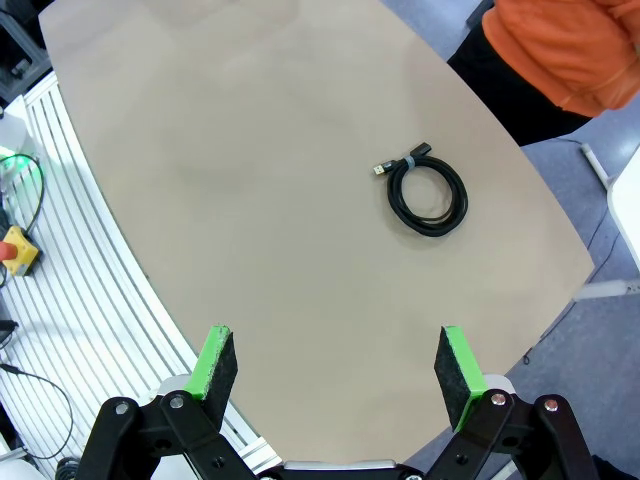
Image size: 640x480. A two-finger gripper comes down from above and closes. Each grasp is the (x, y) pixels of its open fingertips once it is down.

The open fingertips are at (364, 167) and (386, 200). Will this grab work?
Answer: No

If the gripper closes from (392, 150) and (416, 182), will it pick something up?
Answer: Yes

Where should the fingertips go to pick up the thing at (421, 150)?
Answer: [[386, 216], [409, 202]]

